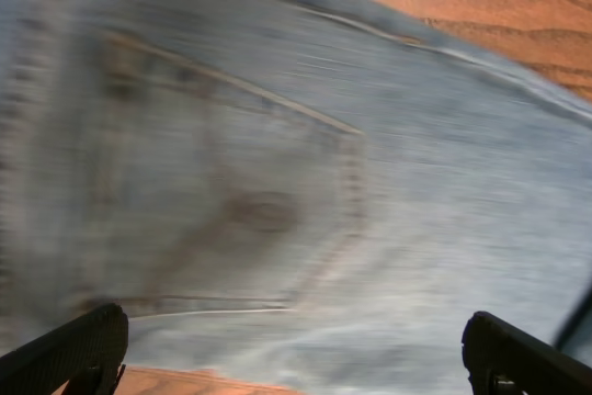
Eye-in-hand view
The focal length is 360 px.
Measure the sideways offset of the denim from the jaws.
left 0.4 inches
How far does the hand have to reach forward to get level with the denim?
~4.4 inches
